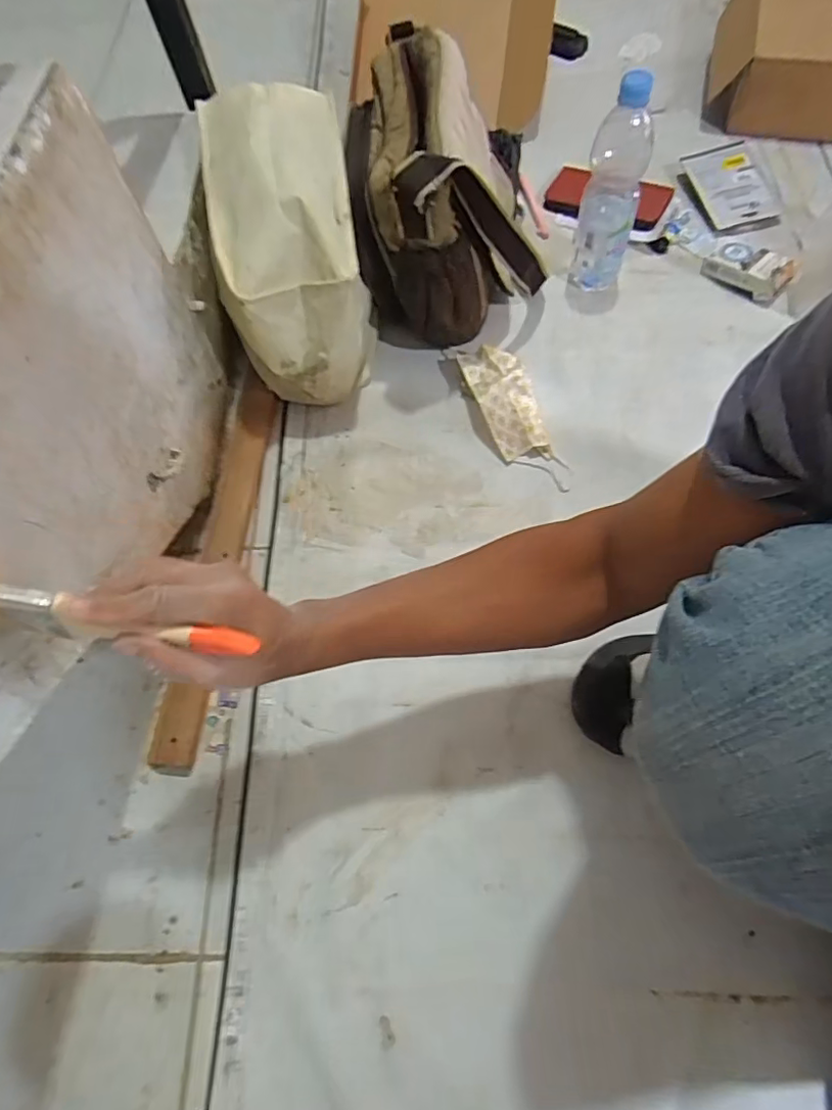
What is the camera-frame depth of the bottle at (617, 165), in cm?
70.2
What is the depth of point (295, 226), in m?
0.628
